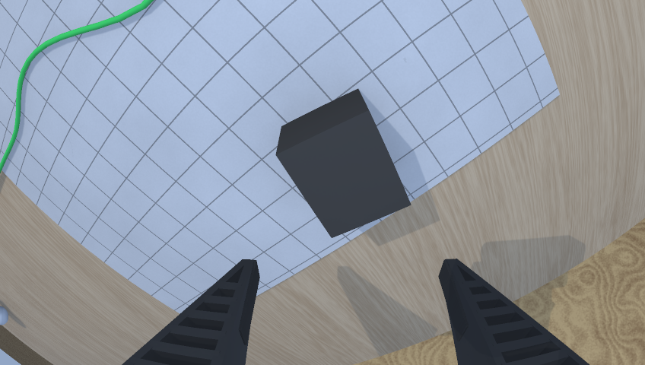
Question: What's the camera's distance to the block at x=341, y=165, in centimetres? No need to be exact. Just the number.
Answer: 11

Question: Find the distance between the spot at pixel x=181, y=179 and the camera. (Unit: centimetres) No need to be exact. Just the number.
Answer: 15

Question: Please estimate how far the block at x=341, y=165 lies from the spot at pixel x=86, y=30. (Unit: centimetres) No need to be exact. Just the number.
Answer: 12

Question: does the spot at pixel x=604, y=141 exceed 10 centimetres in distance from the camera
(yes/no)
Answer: yes

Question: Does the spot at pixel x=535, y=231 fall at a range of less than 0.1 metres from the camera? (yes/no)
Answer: no

